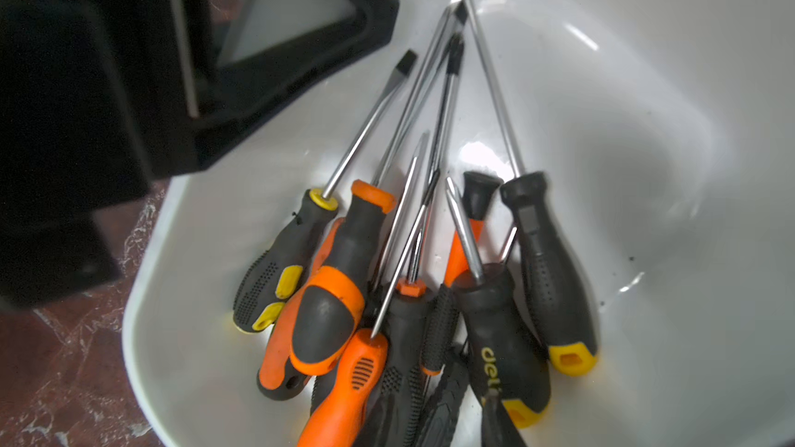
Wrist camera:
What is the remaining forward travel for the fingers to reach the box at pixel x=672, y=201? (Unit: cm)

5.0

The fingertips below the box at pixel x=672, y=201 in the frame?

yes

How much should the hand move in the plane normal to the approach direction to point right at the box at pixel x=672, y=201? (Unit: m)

0.089 to the right, 0.045 up

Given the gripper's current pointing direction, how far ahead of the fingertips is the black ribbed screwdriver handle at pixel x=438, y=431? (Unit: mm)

34

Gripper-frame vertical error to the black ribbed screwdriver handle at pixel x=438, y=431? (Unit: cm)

6.0 down

